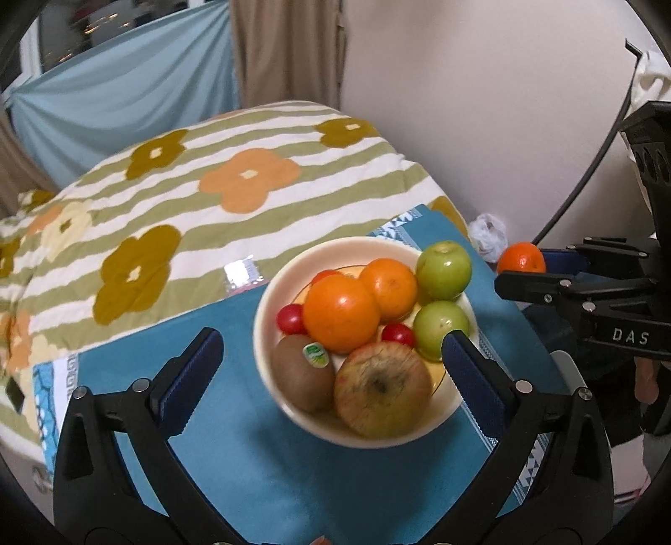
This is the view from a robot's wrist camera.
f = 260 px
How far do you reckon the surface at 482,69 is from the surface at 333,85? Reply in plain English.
Just about 0.808 m.
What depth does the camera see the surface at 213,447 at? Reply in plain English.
Maybe 0.160 m.
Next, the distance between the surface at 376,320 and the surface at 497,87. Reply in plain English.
Roughly 0.755 m in a straight line.
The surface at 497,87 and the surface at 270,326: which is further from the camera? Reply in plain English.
The surface at 497,87 sits farther back.
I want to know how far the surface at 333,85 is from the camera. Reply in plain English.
Close to 1.109 m.
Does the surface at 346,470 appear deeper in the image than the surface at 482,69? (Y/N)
N
